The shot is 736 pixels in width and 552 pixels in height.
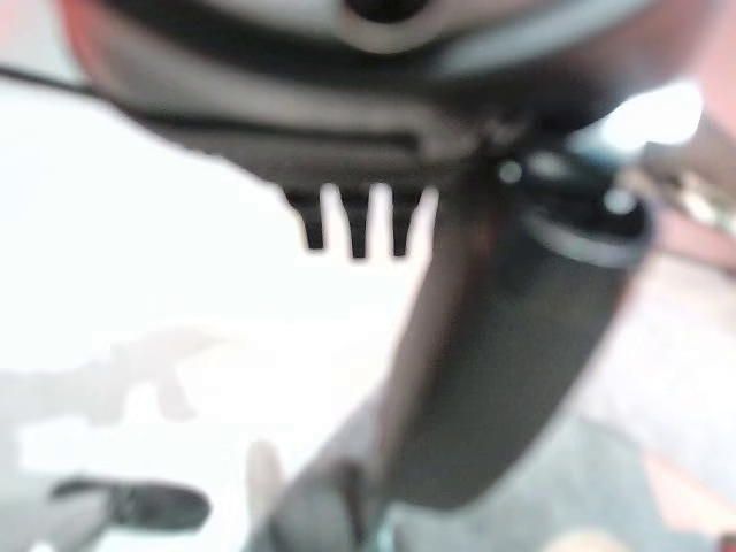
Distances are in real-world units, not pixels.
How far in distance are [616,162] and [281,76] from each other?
0.05 meters

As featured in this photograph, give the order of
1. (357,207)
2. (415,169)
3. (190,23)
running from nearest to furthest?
(190,23) → (415,169) → (357,207)

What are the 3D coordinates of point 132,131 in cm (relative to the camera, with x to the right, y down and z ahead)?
(-42.1, -26.5, 58.4)

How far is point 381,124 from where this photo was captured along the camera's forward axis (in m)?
0.05

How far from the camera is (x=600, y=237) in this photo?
0.05 meters

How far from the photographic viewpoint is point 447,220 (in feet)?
0.23

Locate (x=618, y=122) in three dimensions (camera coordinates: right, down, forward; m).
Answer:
(0.036, -0.025, 0.053)

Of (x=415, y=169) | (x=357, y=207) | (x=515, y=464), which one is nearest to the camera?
(x=415, y=169)

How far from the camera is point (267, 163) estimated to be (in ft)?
0.20

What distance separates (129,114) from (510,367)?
0.07 metres

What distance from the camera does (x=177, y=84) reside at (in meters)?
0.04

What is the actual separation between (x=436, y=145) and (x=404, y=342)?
5.1cm

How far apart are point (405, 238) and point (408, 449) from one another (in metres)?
0.10

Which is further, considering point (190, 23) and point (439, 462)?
point (439, 462)

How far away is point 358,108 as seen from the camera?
47mm

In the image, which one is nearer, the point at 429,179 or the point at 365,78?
the point at 365,78

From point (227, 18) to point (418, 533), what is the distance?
27.3cm

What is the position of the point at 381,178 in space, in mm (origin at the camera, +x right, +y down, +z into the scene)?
(-1, -22, 69)

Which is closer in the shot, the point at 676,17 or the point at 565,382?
the point at 676,17

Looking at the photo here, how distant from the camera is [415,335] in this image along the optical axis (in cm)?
8.2

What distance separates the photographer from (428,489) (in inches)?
4.20

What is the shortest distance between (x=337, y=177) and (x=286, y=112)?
22 mm

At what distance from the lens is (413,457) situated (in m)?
0.10
